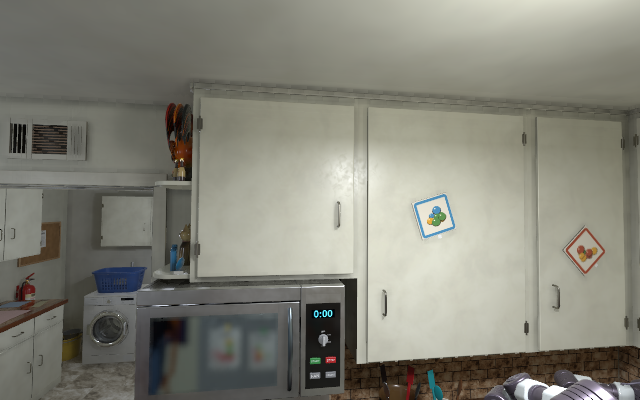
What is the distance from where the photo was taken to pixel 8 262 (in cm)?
346.4

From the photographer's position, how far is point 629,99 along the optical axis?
4.591ft

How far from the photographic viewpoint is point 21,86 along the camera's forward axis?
1308 mm

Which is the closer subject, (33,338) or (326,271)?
(326,271)

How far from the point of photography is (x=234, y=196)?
1247 mm

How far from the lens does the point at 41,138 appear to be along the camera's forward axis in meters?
1.441

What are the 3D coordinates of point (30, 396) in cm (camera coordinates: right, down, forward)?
(-280.5, 190.4, 302.2)

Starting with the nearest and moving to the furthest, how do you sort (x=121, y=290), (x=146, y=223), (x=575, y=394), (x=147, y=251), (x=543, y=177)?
(x=575, y=394)
(x=543, y=177)
(x=121, y=290)
(x=146, y=223)
(x=147, y=251)

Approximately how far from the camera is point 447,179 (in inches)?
54.52

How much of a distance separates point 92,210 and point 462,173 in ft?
16.387

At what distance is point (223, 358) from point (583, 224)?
1.704 metres

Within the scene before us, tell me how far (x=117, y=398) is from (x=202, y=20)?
385.1 centimetres

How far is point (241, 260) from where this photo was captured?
1.244 m

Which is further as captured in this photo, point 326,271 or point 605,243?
point 605,243

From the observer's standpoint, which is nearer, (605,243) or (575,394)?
(575,394)

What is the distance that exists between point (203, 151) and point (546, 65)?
1.285 m

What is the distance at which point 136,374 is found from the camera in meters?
1.095

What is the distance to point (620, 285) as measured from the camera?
4.928ft

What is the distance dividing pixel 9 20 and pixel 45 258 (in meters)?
4.334

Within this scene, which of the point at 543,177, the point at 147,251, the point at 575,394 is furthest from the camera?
the point at 147,251

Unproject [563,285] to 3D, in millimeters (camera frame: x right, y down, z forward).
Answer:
(1137, 399, 1456)

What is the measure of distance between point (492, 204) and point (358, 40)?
0.962 metres

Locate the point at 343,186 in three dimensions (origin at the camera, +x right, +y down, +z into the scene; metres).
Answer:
(0.099, -0.057, 1.314)
